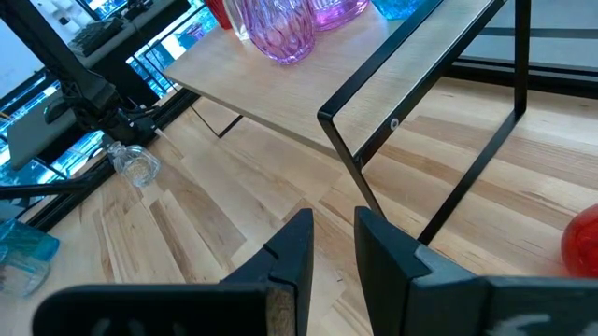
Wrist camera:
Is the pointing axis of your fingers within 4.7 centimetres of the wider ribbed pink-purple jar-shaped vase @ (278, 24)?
No

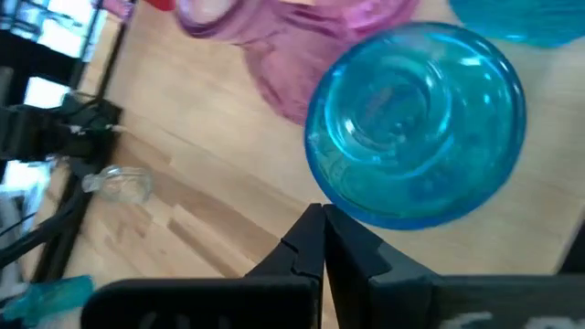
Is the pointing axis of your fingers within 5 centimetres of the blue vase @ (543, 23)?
No

